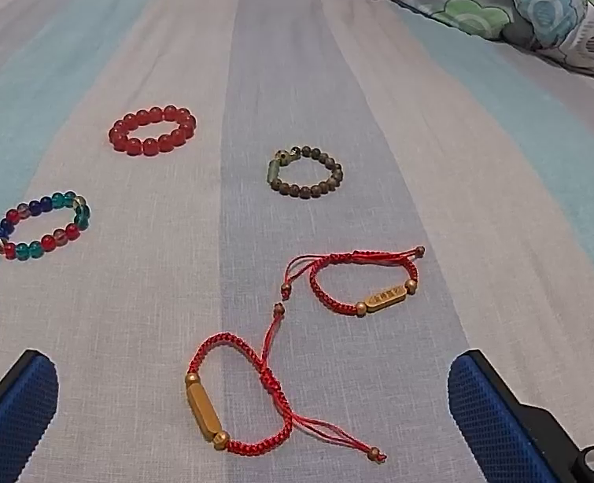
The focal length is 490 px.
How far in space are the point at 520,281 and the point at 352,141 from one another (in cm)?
19.3

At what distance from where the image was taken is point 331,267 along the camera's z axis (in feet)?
1.033

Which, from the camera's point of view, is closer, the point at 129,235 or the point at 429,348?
the point at 429,348

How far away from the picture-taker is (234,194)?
355 mm

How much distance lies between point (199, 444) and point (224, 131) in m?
0.279

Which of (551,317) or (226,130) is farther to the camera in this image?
(226,130)

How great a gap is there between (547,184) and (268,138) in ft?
0.879

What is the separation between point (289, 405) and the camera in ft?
0.792

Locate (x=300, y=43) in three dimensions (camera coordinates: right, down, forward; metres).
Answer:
(0.008, -0.265, 0.615)

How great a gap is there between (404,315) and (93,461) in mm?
197

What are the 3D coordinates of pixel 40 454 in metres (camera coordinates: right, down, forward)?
(-0.124, 0.107, 0.198)

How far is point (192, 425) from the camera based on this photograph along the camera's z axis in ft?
0.741

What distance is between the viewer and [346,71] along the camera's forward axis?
0.553 meters

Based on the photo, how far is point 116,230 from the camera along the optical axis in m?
0.313

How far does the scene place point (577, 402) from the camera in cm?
25.3

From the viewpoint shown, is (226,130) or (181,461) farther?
(226,130)

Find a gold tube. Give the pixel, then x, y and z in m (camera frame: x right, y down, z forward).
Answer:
(202,411), at (-0.046, 0.084, 0.227)

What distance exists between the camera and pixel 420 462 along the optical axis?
0.738 feet
